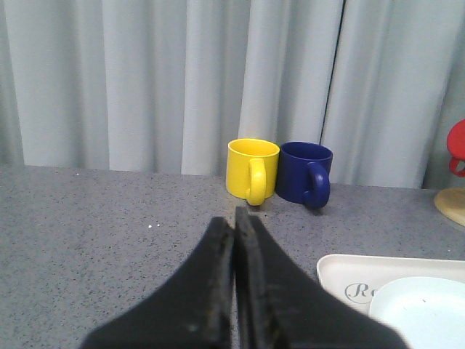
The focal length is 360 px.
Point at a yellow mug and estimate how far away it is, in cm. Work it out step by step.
Position in the image: (252, 158)
Edges: (227, 170), (276, 174)
Size in the image = sqrt((276 - 227)**2 + (174 - 170)**2) = 49 px
Real size ~ 8.4 cm
Depth = focal length * real size / size in the image = 360 * 8.4 / 49 = 61.7 cm
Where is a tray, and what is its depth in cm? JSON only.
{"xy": [352, 278], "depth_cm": 42.9}
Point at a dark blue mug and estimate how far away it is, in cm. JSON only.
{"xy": [304, 163], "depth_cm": 57.1}
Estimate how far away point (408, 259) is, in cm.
45.3
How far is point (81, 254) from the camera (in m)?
0.443
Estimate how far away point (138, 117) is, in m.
0.650
